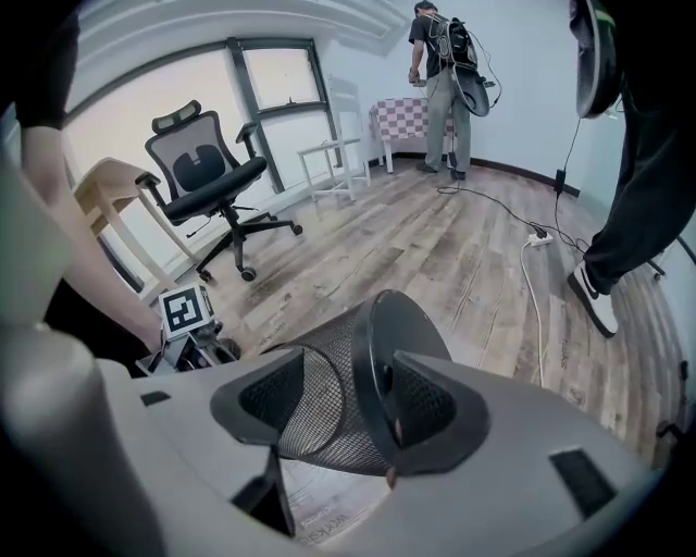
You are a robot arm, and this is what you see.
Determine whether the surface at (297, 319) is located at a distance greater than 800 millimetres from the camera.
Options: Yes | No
No
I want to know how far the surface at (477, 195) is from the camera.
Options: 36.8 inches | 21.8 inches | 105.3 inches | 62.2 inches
36.8 inches
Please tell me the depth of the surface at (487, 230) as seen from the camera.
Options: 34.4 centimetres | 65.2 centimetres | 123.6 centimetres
65.2 centimetres
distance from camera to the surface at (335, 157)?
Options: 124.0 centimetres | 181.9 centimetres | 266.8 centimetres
181.9 centimetres
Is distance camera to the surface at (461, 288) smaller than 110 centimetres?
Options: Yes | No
Yes
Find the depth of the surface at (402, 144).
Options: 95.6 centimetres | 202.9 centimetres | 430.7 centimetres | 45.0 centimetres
202.9 centimetres
